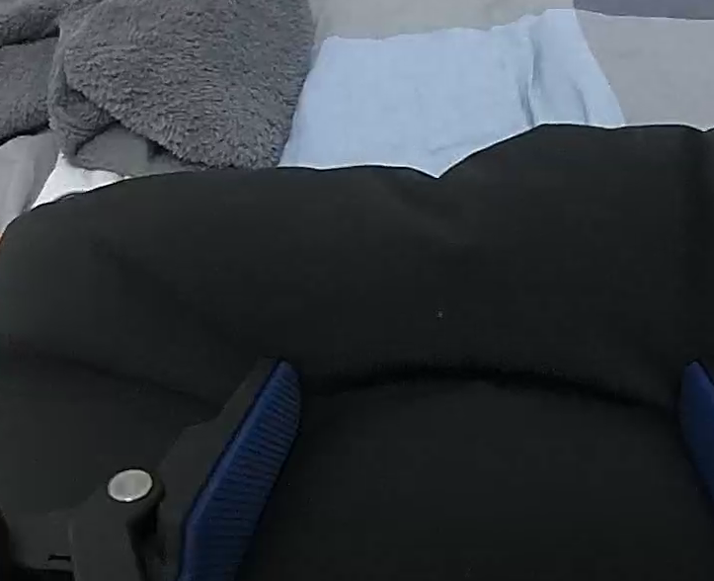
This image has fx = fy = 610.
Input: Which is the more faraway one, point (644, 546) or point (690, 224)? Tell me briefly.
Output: Point (690, 224) sits farther back.
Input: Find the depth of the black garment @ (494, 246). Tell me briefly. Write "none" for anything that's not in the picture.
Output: Roughly 11.7 cm from the viewpoint.
